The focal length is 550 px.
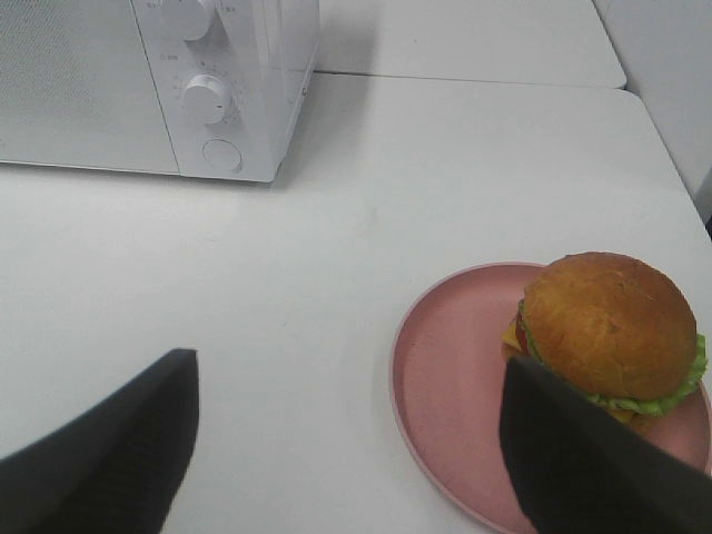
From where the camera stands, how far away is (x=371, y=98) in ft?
2.12

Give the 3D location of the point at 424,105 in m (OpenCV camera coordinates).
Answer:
(0.078, -0.160, 0.636)

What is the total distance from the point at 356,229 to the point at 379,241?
0.085 ft

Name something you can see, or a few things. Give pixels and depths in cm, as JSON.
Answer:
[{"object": "round pink plate", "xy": [444, 378], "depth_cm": 37.5}, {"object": "burger", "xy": [610, 327], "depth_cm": 29.3}]

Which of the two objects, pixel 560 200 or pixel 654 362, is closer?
pixel 654 362

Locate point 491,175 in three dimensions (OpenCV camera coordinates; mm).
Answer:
(133, -69, 547)

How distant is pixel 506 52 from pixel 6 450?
668 millimetres

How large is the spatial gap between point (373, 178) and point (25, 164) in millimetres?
334

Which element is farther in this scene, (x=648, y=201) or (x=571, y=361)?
(x=648, y=201)

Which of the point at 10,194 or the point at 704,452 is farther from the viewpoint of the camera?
the point at 10,194

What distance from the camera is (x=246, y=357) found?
402mm

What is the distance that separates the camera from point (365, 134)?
59.7 cm

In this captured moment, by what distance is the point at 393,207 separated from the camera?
0.52 m

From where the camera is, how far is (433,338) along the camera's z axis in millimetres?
396

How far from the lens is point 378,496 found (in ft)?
1.09

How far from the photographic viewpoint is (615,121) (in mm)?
610

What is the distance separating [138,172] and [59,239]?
99mm

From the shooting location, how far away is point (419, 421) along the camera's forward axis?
13.96 inches
